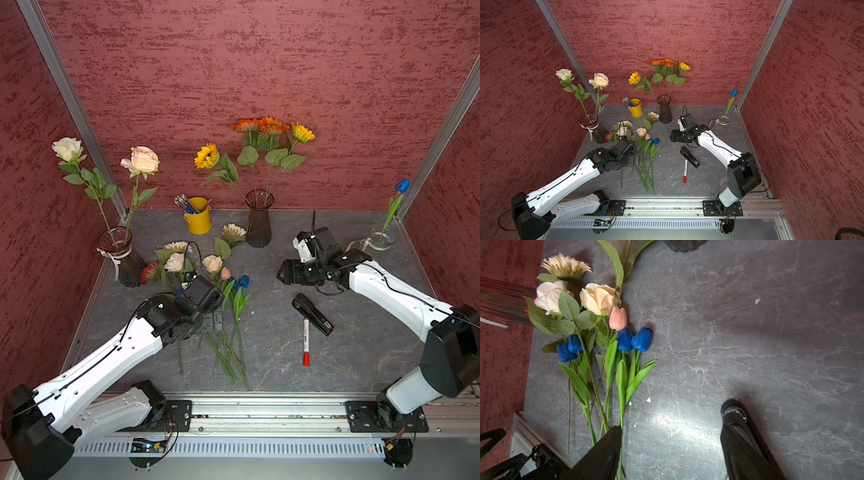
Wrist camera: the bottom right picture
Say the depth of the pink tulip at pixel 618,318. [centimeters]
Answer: 27
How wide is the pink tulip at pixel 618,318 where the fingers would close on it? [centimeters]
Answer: 3
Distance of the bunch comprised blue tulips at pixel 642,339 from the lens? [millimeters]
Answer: 245
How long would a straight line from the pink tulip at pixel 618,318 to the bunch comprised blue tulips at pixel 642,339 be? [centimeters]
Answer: 7
